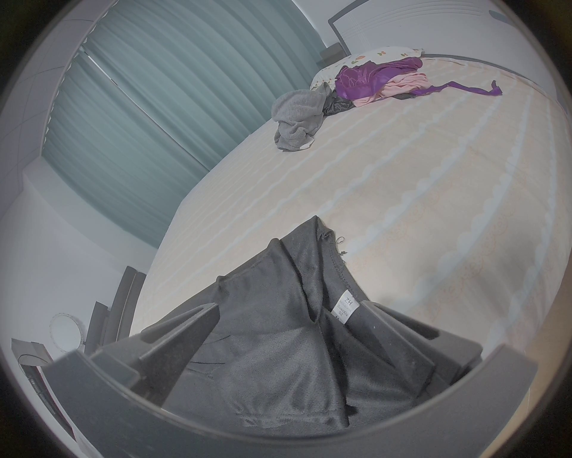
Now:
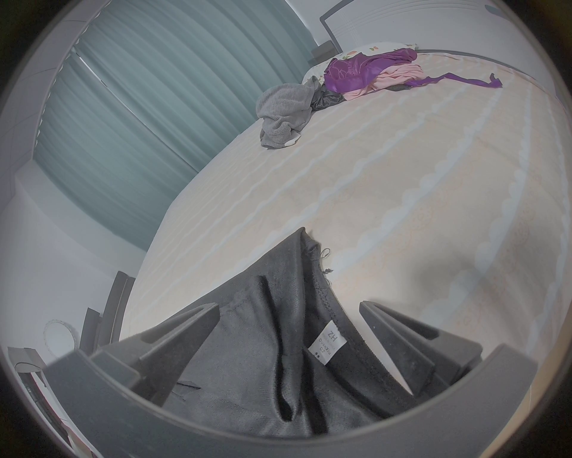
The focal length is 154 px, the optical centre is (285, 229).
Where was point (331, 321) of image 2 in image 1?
[346, 290]
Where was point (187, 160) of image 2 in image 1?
[199, 158]
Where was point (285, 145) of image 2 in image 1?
[300, 148]
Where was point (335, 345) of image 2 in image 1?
[351, 308]
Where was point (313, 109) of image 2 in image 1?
[324, 114]
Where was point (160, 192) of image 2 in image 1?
[171, 189]
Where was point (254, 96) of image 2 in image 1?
[264, 97]
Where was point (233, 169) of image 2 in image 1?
[249, 169]
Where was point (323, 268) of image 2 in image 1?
[339, 251]
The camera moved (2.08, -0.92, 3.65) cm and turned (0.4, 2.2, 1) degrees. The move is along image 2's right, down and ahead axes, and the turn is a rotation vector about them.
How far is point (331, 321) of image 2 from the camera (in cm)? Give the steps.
In image 1: (346, 290)
Lens distortion: too large to triangulate
Estimated depth ≈ 10.0 cm
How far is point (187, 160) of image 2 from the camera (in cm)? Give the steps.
In image 1: (199, 158)
Lens distortion: too large to triangulate
Estimated depth ≈ 128.9 cm
